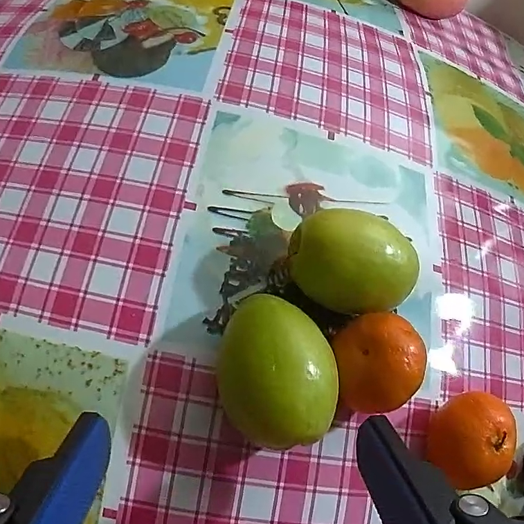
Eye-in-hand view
Q: Would you mind estimating how wide the green fruit seen at x=277, y=372 is in inches? Digits only.
A: 1.5
